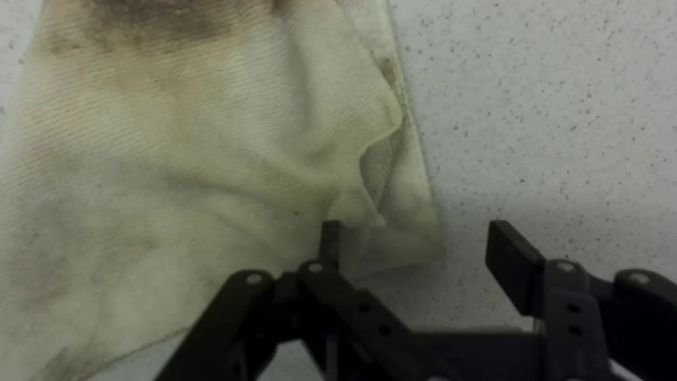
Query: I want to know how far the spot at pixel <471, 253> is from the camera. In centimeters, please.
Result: The camera is 20.9 centimeters from the spot at pixel <471, 253>.
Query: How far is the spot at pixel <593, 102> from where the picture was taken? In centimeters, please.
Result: Looks like 19.4 centimeters.
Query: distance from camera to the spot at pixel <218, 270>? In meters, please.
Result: 0.186 meters from the camera.
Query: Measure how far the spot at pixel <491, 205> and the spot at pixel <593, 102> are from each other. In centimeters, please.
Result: Straight line: 7.0 centimeters.
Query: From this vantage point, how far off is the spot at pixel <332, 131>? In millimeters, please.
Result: About 177 millimeters.
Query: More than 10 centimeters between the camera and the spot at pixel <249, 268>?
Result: yes
